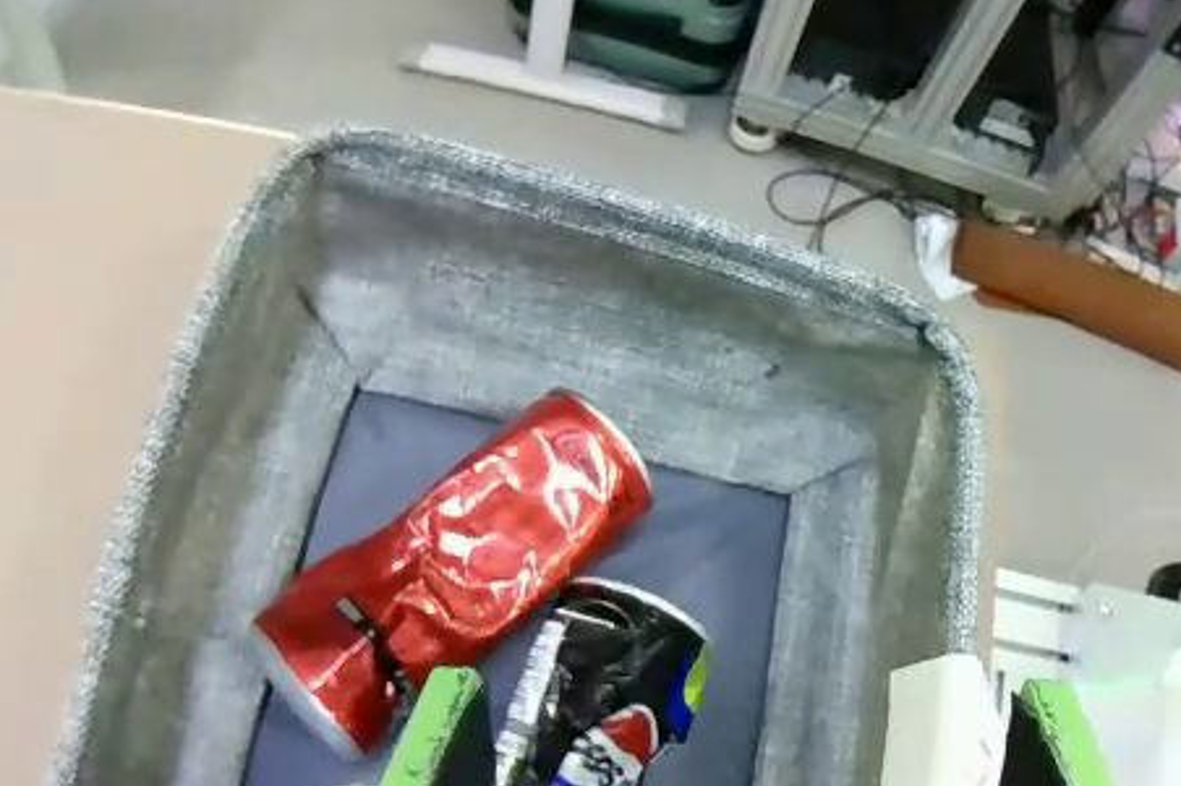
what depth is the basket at about 228 millimeters
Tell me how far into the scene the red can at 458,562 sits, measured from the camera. about 266 millimeters
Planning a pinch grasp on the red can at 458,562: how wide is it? about 47 millimeters
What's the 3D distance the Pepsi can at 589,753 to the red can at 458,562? about 66 millimeters
